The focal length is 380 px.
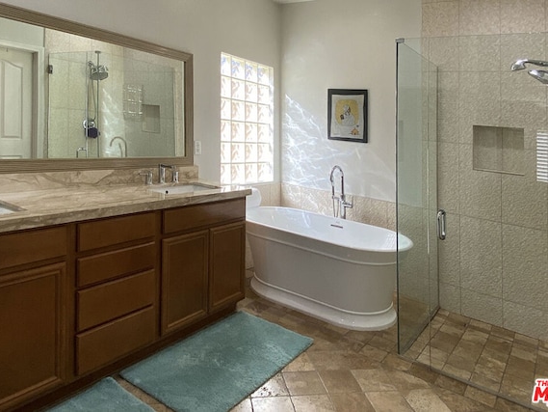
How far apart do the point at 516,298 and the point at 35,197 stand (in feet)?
10.1

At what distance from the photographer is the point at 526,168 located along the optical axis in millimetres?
2491

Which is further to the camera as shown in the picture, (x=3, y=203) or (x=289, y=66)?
(x=289, y=66)

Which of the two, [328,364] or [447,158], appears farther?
[447,158]

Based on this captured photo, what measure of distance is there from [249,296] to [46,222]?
188 centimetres

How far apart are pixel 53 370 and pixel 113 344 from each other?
296 mm

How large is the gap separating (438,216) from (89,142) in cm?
248

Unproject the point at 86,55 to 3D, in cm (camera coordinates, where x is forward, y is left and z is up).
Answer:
(243, 120, 96)

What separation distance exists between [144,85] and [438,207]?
233 cm

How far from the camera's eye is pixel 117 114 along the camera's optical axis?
8.62ft

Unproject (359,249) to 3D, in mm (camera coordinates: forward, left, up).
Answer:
(2597, -582, -294)

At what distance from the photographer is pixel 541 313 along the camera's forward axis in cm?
253

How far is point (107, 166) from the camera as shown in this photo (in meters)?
2.58

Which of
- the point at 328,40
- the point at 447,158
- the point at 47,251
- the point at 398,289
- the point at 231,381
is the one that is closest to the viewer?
the point at 47,251

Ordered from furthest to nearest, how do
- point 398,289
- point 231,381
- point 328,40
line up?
point 328,40
point 398,289
point 231,381

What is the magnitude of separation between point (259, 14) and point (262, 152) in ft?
4.40

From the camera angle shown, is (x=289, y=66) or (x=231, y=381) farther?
(x=289, y=66)

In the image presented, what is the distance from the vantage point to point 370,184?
11.6 feet

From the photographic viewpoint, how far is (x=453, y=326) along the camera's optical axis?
274cm

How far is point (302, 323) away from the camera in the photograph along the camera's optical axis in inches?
109

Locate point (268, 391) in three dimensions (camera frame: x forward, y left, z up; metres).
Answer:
(1.98, 0.03, -0.96)

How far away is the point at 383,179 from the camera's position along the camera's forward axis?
3446mm

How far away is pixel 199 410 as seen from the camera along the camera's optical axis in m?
1.81
